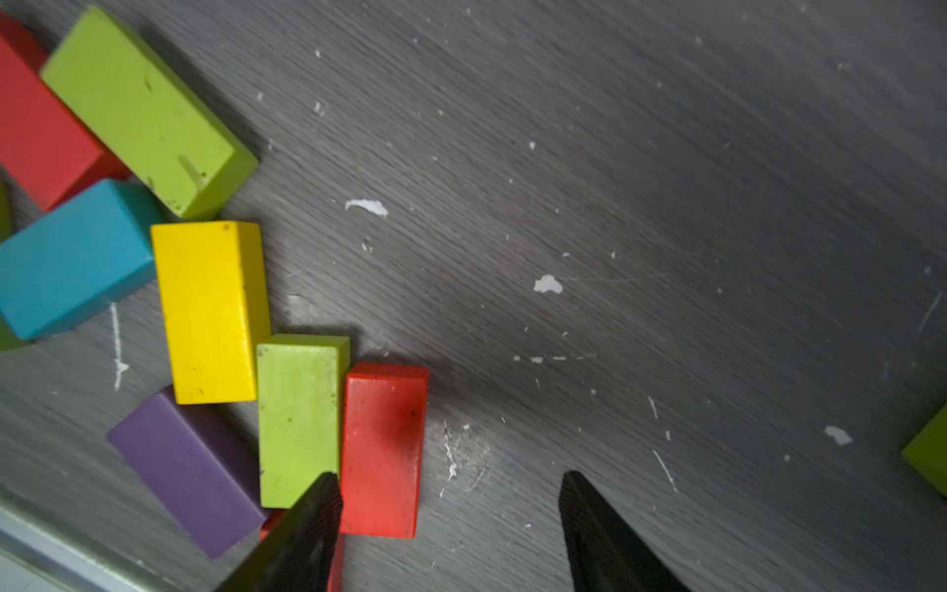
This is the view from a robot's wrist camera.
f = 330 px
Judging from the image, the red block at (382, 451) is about 6.2cm long.
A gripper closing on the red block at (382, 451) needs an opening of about 2.9cm.
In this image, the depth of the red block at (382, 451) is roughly 12.2cm.
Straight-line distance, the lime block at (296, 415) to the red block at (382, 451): 3.3cm.
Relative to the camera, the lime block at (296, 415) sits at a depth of 12.0cm.
